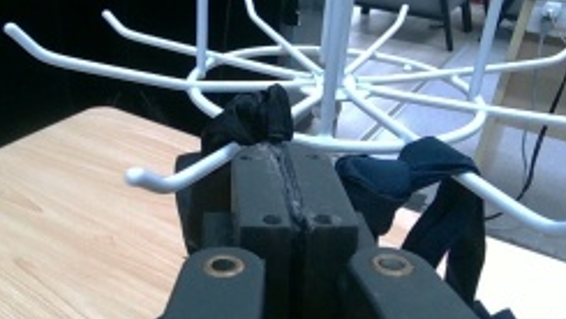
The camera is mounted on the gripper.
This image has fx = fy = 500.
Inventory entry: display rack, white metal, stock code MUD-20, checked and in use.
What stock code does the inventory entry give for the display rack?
MUD-20

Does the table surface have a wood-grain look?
Yes, it does.

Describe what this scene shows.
A white metal rack with curved arms spreading out from a central post stands on or beside a light wood-grain table. Pieces of dark fabric hang on its arms, and a dark gripper reaches in from the bottom of the picture. Behind it are a dark area on the left and a floor with part of some furniture at the top.

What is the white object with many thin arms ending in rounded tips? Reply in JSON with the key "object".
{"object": "rack"}

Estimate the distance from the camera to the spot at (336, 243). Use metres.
0.08 meters

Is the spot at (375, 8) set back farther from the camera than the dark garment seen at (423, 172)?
yep

